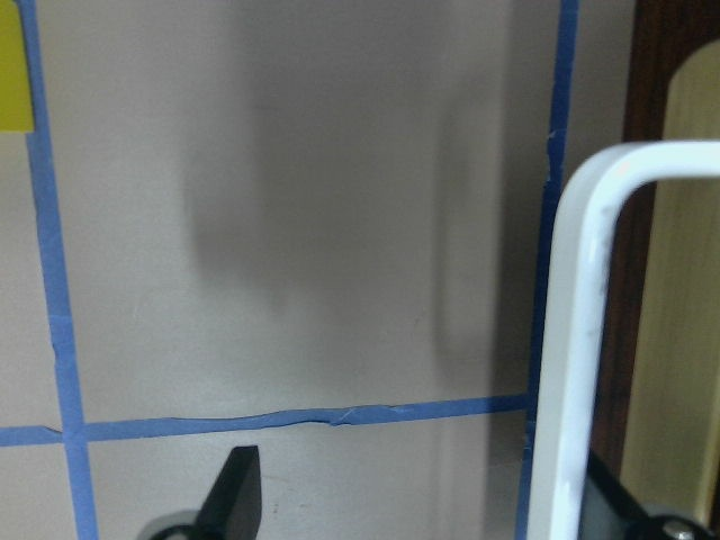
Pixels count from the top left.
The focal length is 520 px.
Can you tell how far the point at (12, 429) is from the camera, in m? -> Around 0.249 m
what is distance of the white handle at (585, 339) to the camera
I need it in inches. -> Around 5.6 in
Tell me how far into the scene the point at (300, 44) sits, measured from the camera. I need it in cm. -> Around 23.3 cm
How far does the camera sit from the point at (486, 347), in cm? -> Around 28.4 cm
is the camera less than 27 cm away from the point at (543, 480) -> Yes
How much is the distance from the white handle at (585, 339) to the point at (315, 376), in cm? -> Around 15.7 cm
